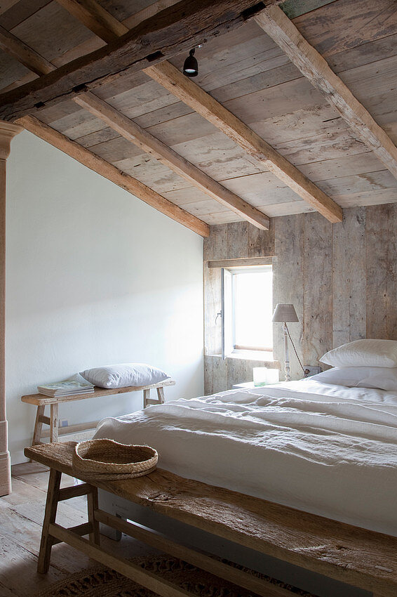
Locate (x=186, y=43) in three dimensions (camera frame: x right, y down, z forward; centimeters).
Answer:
(-5, -111, 235)

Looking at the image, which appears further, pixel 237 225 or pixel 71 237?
pixel 237 225

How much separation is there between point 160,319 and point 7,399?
1521mm

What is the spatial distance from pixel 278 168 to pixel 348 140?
1.64 ft

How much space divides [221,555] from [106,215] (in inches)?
114

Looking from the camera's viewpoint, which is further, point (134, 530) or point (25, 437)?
point (25, 437)

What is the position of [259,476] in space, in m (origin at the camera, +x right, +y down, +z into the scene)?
(0.20, 0.59, 1.80)

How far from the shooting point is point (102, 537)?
8.26 feet

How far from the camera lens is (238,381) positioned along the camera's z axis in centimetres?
483

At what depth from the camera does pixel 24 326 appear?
378 centimetres

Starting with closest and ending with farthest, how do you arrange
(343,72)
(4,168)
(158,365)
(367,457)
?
(367,457) < (343,72) < (4,168) < (158,365)

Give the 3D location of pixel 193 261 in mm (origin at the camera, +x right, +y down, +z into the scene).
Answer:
(-48, -341, 4995)

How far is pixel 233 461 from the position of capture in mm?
1888

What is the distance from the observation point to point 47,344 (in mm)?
3899

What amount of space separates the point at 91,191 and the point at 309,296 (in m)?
1.90

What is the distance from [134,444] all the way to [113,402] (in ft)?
6.83

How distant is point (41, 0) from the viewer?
2849 mm

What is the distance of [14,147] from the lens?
12.4 ft

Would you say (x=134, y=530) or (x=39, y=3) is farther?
(x=39, y=3)

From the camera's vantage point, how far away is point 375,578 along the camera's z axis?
1.22 m

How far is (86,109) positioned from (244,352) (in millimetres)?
2593

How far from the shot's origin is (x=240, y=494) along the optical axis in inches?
71.3

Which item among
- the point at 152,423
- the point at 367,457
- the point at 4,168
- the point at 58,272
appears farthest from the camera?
the point at 58,272
